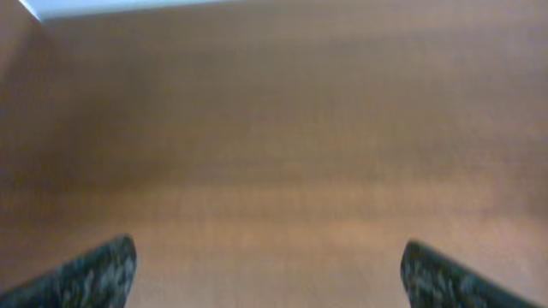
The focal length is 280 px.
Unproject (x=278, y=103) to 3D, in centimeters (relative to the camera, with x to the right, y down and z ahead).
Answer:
(0.6, -7.8, 43.1)

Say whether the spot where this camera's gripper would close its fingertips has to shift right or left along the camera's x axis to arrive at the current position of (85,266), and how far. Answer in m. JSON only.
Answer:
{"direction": "left", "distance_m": 0.046}

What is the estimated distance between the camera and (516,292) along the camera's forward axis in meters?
0.28

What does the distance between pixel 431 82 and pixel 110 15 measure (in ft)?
2.12

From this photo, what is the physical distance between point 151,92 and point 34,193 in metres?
0.23

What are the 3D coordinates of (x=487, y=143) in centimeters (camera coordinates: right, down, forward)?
(28.2, -1.5, 36.4)

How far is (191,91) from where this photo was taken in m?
0.46

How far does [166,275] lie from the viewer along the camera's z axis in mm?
327

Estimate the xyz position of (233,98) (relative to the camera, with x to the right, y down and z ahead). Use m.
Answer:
(-0.066, -0.089, 0.446)

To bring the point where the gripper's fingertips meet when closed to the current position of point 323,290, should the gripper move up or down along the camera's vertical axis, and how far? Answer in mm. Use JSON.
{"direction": "down", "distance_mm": 116}

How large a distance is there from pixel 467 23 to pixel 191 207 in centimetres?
54.1

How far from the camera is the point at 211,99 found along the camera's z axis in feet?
1.48

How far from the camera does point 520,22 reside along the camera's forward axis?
1.512 feet

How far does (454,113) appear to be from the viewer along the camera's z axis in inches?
15.38

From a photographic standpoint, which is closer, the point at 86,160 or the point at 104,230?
the point at 104,230

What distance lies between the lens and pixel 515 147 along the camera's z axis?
0.36 metres

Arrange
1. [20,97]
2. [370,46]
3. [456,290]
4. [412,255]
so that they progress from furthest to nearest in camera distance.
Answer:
[20,97] → [370,46] → [412,255] → [456,290]

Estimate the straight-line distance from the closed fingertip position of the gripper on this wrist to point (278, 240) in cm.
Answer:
24.8

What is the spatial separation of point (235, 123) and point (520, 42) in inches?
18.60

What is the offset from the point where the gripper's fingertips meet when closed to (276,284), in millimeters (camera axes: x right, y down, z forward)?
(4, 112, 216)

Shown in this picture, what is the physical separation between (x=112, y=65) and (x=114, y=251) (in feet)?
1.78

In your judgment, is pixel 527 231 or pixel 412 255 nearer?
pixel 412 255

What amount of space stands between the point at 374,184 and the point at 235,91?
0.26m

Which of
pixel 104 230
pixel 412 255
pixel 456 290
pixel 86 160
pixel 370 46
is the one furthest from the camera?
pixel 370 46

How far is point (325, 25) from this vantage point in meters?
0.51

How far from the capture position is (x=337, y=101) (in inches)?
16.60
